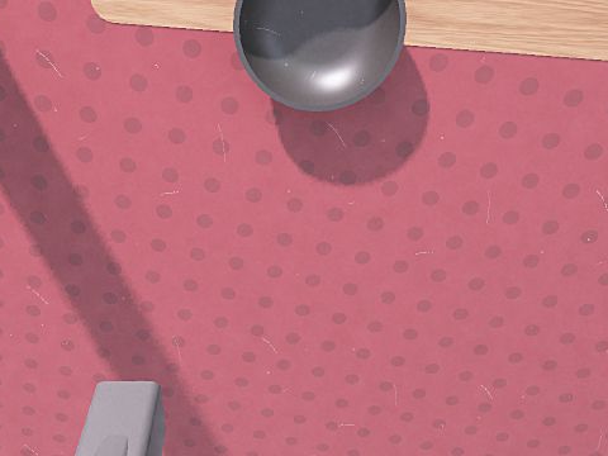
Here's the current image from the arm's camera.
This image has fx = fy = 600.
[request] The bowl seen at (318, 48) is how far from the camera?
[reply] That's 32 cm.
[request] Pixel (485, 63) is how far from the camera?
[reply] That's 33 cm.
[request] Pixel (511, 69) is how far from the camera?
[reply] That's 33 cm.
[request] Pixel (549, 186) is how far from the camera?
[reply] That's 37 cm.
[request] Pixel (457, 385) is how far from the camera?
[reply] That's 45 cm.
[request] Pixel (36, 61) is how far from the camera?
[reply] That's 33 cm.
